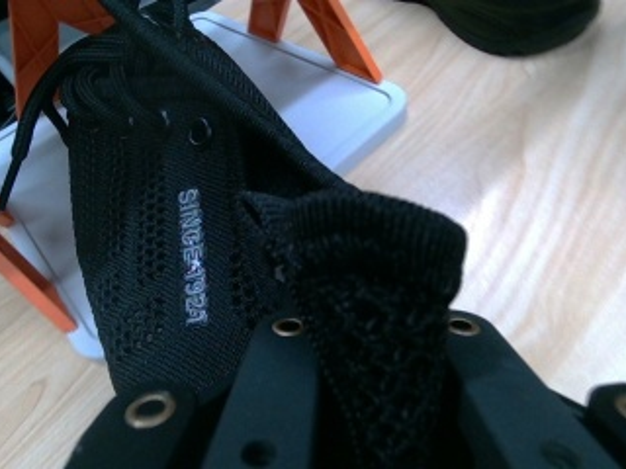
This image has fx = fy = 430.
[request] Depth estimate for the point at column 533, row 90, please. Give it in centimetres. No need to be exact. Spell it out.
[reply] Twenty-seven centimetres.
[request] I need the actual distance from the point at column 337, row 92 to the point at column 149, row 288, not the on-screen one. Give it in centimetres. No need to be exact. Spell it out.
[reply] Twenty-one centimetres.
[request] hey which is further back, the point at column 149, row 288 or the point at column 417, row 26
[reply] The point at column 417, row 26.
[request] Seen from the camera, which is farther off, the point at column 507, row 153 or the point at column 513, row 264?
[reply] The point at column 507, row 153.
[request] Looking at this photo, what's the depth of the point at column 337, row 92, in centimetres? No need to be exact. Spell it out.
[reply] Twenty-nine centimetres.
